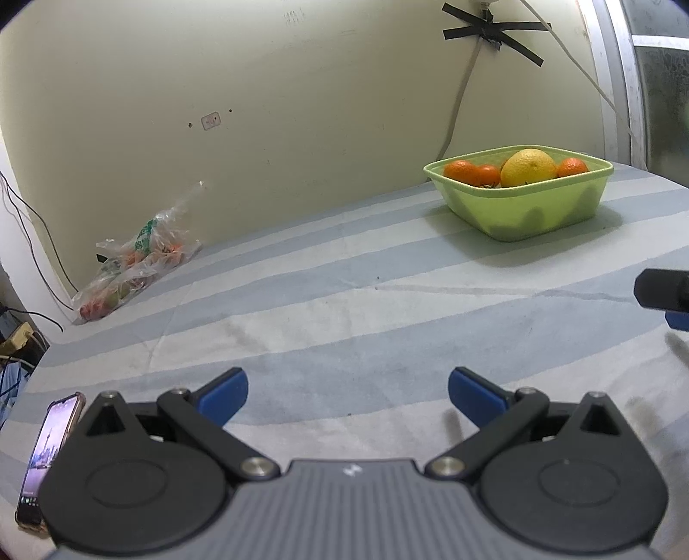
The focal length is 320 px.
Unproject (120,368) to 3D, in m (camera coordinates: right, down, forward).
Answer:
(-0.246, 0.077, 0.270)

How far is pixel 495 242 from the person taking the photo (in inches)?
10.47

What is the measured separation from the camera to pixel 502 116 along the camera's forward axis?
459mm

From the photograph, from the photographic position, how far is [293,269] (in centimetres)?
33.7

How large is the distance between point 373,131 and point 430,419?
1.530ft

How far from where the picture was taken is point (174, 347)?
274mm

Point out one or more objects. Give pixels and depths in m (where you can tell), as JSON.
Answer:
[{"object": "green basket", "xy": [530, 207], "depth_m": 0.228}, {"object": "clear plastic bag", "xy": [138, 263]}, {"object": "striped bed sheet", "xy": [345, 310], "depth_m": 0.247}, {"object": "phone", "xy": [48, 457]}, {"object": "cable", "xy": [461, 94]}]

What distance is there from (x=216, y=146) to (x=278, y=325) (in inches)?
15.42

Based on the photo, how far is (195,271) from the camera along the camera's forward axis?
1.461 feet

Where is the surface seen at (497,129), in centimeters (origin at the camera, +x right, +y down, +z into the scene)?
(25.6, -29.5, 47.2)

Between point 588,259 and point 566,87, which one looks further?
point 566,87

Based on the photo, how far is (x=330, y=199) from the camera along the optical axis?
534mm

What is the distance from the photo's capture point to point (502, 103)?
0.446 metres

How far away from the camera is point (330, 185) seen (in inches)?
20.61

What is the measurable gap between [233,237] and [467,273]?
0.451 metres

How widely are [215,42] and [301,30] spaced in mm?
145

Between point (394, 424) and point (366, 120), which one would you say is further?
point (366, 120)

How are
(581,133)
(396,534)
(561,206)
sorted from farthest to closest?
(581,133), (561,206), (396,534)
